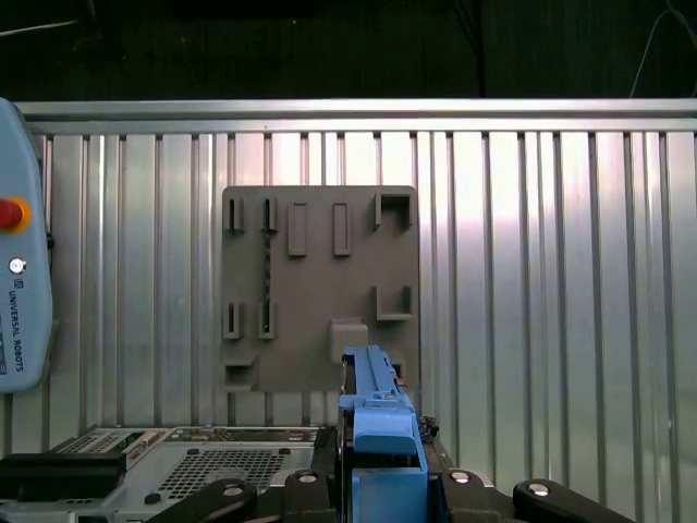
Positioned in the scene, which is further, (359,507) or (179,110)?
(179,110)

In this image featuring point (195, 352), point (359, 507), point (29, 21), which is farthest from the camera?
point (29, 21)

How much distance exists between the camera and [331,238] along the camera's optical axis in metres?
0.452

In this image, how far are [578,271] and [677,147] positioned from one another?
0.588 feet

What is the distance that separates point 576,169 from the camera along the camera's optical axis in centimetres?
47.0

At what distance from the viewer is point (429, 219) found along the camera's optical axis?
466 millimetres

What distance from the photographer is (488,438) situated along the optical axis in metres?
0.459

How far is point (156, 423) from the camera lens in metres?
0.453

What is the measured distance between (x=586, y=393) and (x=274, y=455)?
13.16 inches

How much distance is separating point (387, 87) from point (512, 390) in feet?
3.500

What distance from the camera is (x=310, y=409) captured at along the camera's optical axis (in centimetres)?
45.6

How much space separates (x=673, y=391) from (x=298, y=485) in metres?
0.521

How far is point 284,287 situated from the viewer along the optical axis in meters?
0.450

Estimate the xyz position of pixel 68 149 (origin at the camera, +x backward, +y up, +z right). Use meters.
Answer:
(-0.462, 0.127, -0.304)

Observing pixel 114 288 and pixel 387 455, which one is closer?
pixel 387 455

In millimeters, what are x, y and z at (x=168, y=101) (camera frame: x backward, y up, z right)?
(-464, 179, -196)

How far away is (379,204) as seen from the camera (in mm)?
421

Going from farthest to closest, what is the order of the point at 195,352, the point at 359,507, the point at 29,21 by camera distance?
the point at 29,21
the point at 195,352
the point at 359,507

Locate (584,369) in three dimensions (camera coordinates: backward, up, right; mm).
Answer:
(-462, -112, 255)

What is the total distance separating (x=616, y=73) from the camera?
130.9 centimetres

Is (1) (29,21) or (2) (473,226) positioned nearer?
(2) (473,226)

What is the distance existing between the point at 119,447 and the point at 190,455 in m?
0.075

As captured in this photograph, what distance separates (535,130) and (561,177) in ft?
0.193
